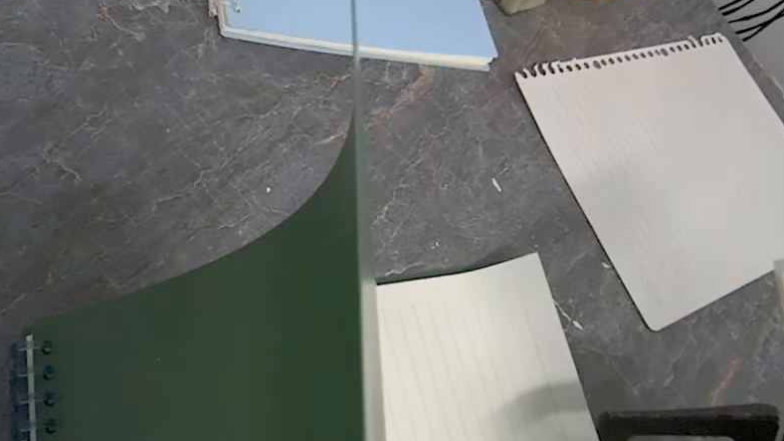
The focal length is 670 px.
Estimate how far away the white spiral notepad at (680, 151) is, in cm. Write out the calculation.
Actual span ≈ 18.2 cm
Edges: (626, 51), (751, 281)
Span in the image = sqrt((751 - 626)^2 + (281 - 51)^2) = 262 px
Distance = focal length * actual span / span in the image = 670 * 18.2 / 262 = 46.5 cm
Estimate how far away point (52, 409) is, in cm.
25.2
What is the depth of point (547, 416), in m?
0.348
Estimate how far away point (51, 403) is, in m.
0.252
